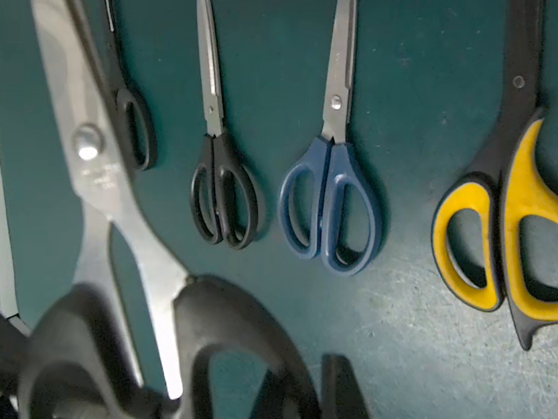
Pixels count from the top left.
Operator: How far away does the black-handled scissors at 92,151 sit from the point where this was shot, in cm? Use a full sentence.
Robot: The black-handled scissors at 92,151 has a depth from the camera of 10.0 cm.
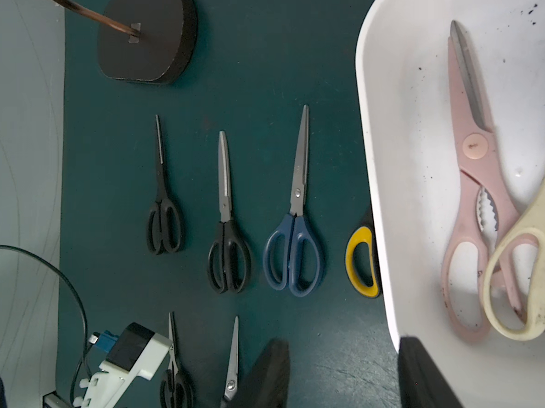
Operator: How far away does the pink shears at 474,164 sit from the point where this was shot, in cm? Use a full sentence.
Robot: The pink shears at 474,164 has a depth from the camera of 19.3 cm.
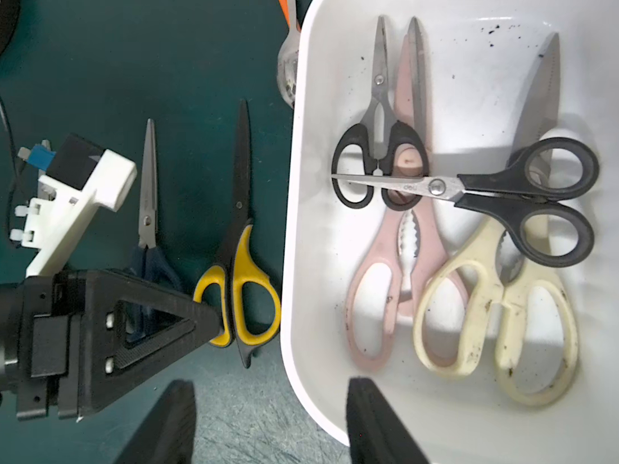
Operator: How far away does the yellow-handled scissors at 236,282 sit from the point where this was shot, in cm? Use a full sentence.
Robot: The yellow-handled scissors at 236,282 has a depth from the camera of 27.7 cm.
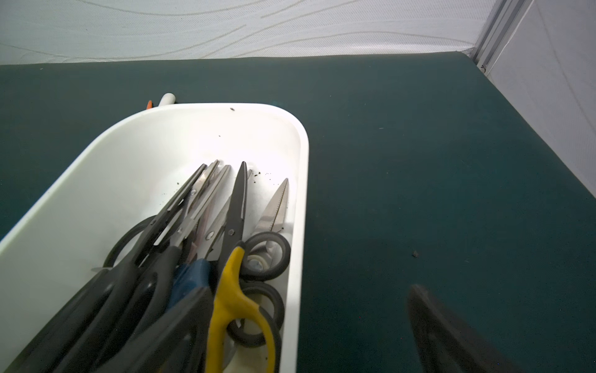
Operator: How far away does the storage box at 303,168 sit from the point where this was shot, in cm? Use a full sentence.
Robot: The storage box at 303,168 has a depth from the camera of 13.8 cm.
